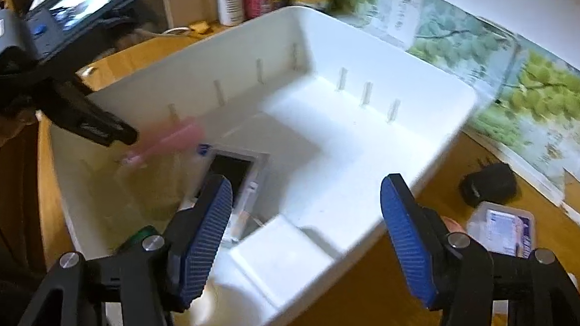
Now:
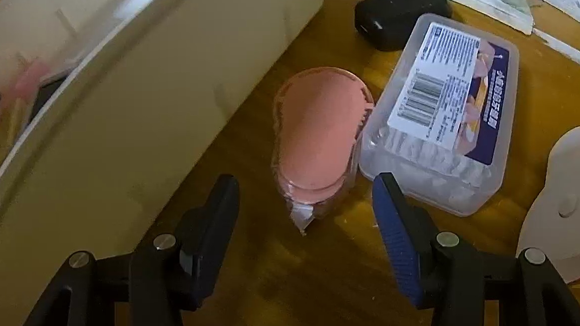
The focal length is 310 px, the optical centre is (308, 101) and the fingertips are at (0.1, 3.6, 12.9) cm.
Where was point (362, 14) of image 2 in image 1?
[467, 182]
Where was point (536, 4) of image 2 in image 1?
[569, 182]
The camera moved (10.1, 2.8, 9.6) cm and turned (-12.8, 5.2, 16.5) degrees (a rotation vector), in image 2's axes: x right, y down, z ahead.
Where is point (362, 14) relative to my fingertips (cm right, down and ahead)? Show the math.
Match in image 1: (467, 182)
Lens distortion: too large to triangulate
Estimated depth ≈ 17.9 cm
Right of the camera ≈ 3.3 cm
Down from the camera ≈ -5.2 cm
Offset = (right, down, depth) − fingertips = (3.3, -5.2, 17.9) − (0.1, 3.6, 12.9) = (3.2, -8.8, 5.0) cm
If I closed now, would that point be between the fingertips? no
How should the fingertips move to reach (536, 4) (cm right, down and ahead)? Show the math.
Match in image 1: (569, 182)
Lens distortion: too large to triangulate
Estimated depth ≈ 20.4 cm
Right of the camera ≈ 19.6 cm
Down from the camera ≈ -8.3 cm
Offset = (right, down, depth) − fingertips = (19.6, -8.3, 20.4) − (0.1, 3.6, 12.9) = (19.5, -11.9, 7.5) cm
If I closed now, would that point be between the fingertips? no
